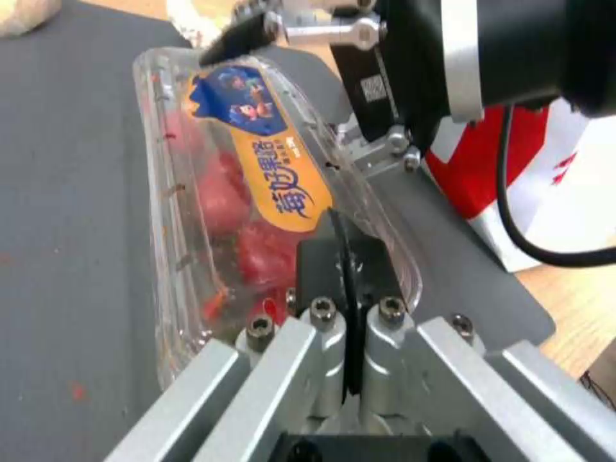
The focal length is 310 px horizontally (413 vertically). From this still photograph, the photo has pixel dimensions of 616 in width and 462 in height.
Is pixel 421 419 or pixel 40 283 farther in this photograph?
pixel 40 283

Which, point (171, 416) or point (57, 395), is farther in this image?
point (57, 395)

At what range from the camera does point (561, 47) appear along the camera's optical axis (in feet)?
0.328

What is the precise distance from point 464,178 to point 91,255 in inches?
10.91

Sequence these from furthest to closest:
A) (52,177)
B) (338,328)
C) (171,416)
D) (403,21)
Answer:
(52,177)
(403,21)
(338,328)
(171,416)

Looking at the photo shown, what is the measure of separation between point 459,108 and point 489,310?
0.454 ft

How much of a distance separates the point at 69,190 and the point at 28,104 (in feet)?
0.235

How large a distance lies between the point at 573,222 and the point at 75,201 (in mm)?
348

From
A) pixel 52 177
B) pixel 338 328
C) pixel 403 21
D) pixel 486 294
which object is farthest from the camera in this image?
pixel 486 294

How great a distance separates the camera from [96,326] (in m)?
0.127

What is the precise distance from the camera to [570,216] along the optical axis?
0.244 meters

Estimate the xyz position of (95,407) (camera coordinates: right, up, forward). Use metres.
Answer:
(-0.075, -0.046, 0.110)

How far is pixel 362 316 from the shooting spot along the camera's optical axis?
9.9 cm

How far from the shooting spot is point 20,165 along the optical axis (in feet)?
0.534

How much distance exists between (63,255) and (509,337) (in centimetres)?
25.6

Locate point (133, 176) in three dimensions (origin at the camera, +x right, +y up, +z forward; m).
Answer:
(-0.104, 0.026, 0.187)

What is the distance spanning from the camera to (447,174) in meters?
0.292

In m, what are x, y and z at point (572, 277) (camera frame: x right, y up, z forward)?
(0.254, -0.032, 0.295)

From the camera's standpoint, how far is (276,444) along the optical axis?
0.066 meters

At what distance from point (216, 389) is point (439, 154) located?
277 millimetres

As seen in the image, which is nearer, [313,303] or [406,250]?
[313,303]

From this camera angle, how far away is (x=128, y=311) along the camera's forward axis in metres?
0.135

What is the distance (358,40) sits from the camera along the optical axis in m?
0.124
